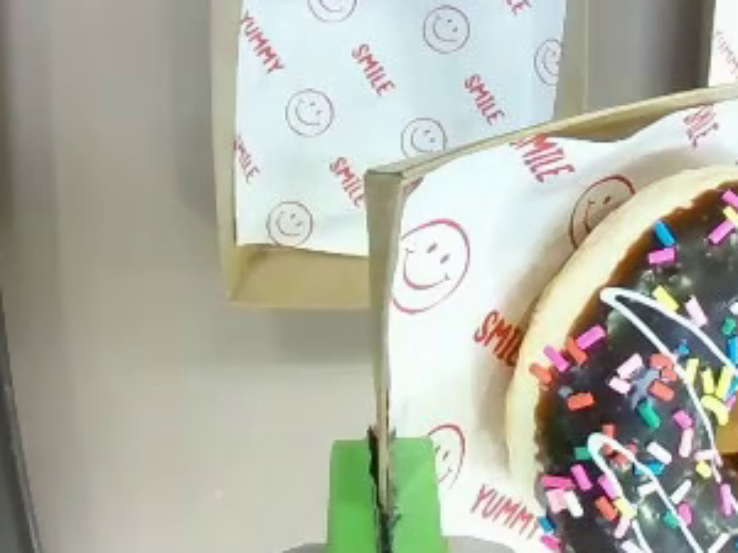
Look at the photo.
Q1. What is the distance between the camera and pixel (372, 28)?
A1. Roughly 12.9 inches.

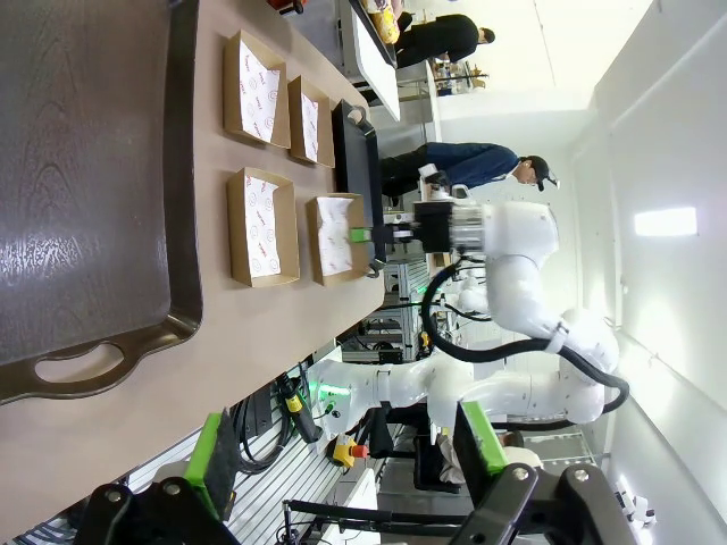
Q2. What is the distance between the camera and pixel (518, 58)?
A2. Roughly 145.2 inches.

